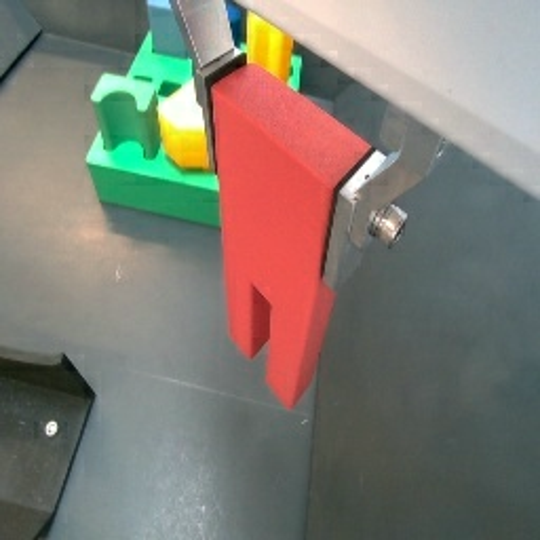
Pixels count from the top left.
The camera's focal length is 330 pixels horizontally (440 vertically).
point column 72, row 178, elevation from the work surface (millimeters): 0
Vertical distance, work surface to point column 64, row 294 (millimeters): 0
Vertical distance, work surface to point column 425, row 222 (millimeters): 94
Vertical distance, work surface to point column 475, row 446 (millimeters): 107
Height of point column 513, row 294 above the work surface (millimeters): 135
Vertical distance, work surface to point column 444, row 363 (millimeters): 97
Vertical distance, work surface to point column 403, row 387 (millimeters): 73
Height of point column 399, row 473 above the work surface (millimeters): 70
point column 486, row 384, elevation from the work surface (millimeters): 116
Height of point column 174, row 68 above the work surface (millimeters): 49
